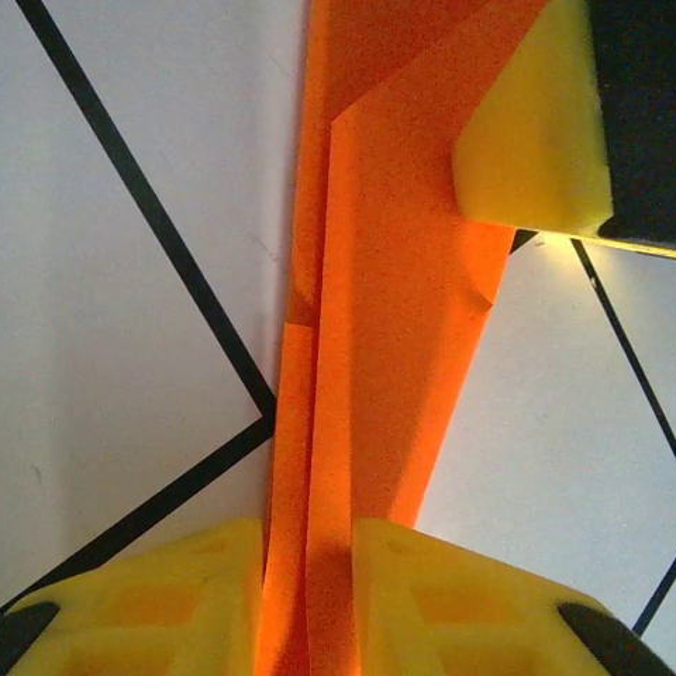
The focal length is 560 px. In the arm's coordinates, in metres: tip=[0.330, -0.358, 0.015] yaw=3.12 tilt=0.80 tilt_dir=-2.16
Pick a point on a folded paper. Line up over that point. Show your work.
Folded paper: pixel (378, 282)
Going straight down, the gripper lands at: (294, 540)
Offset right in the picture ≈ 0.014 m
Offset up in the picture ≈ 0.047 m
Picture right, in the arm's axes = (cos(yaw), sin(yaw)) = (cos(3.12), sin(3.12)) = (-1.000, 0.022)
Picture up, in the arm's axes = (-sin(yaw), cos(yaw)) = (-0.022, -1.000)
Move = offset right × picture right + offset up × picture up = 0.014 × (-1.000, 0.022) + 0.047 × (-0.022, -1.000) = (-0.015, -0.047) m
New position = tip + move = (0.330, -0.358) + (-0.015, -0.047) = (0.315, -0.405) m
Length of the move = √((-0.015)² + (-0.047)²) = 0.049 m
Lined up before the move (within 0.02 m)? 0.049 ≥ 0.02, so no
